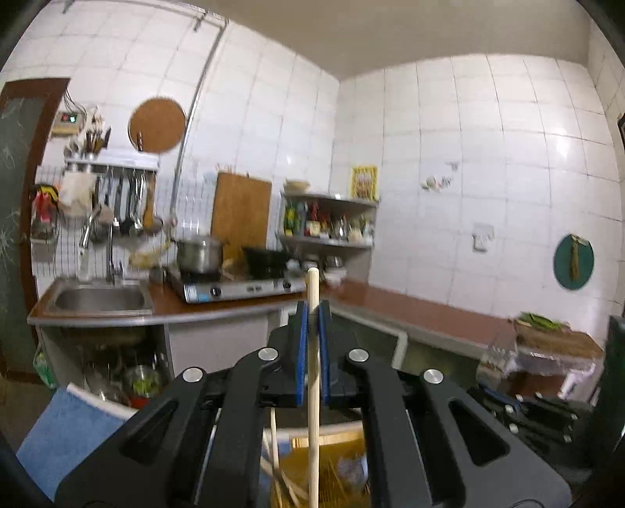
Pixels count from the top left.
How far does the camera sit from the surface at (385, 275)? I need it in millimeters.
The camera is 1760 millimeters from the surface at (385, 275).

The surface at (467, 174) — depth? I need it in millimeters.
Close to 1320 millimeters.

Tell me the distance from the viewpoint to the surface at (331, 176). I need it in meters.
Somewhere near 2.160 meters.

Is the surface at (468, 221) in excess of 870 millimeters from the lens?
Yes.

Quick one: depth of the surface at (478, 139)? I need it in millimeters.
About 1234 millimeters.

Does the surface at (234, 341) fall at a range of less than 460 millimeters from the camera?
No.

